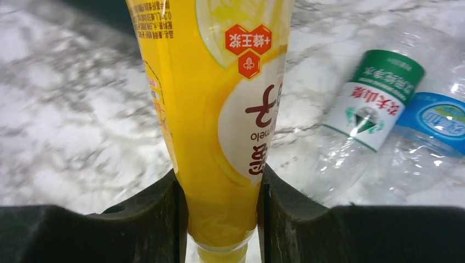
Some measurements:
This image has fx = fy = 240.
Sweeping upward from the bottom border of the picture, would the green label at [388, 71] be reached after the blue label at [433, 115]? yes
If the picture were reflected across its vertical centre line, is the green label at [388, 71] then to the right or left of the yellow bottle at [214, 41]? left
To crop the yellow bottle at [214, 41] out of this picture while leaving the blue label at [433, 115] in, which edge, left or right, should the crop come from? left
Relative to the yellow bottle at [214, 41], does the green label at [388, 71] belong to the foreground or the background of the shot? the background
